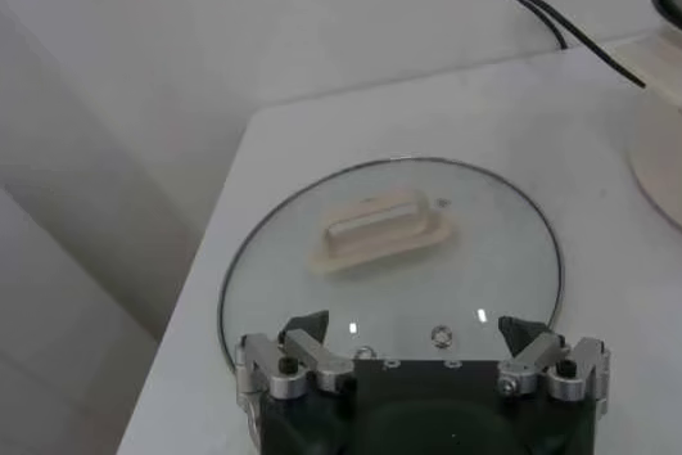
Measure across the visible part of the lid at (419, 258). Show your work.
Real size ≈ 28.2 cm
Edge pixels: (235, 258), (560, 258)
Apparent size = 560 - 235 = 325 px
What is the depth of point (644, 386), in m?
0.255
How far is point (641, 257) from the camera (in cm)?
32.1
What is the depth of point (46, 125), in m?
0.599
